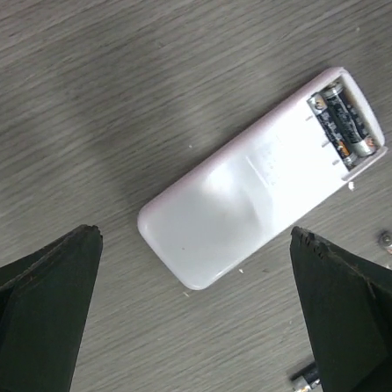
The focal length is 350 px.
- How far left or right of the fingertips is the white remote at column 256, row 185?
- From here, 0.03 metres to the right.
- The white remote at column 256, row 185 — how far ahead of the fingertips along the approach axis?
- Something like 0.04 metres.
